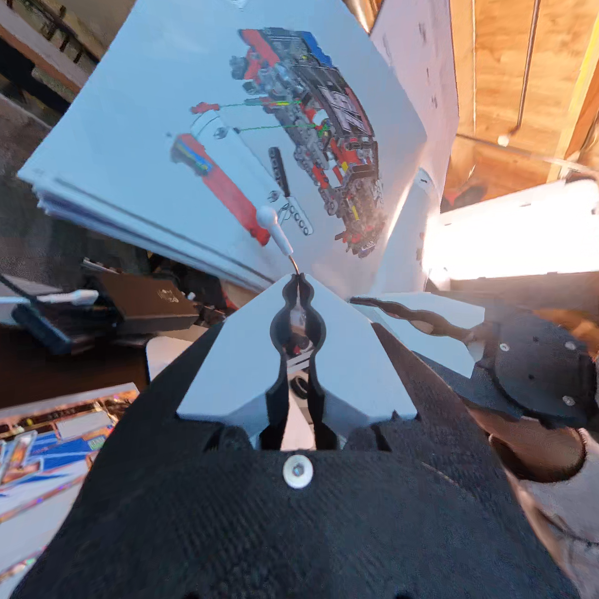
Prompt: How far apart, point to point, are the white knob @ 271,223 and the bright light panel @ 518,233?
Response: 538 mm

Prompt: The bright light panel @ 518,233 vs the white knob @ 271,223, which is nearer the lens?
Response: the white knob

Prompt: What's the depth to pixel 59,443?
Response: 169 mm

